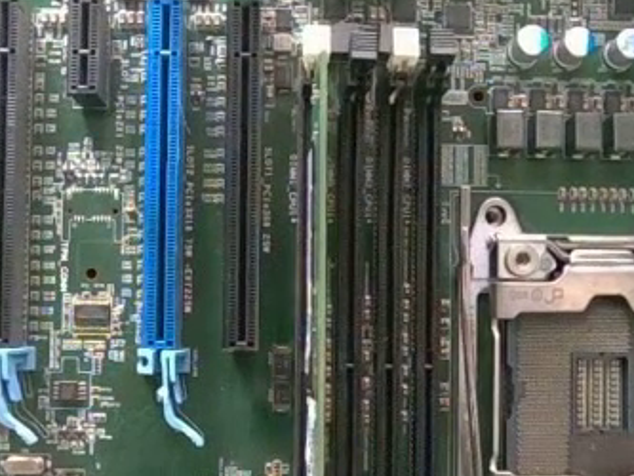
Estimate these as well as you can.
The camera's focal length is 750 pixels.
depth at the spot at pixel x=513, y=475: 7.6 in
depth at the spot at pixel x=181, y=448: 7.6 in
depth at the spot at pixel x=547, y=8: 8.5 in
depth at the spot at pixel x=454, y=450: 7.7 in
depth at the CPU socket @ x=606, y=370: 7.9 in
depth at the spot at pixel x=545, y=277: 7.9 in
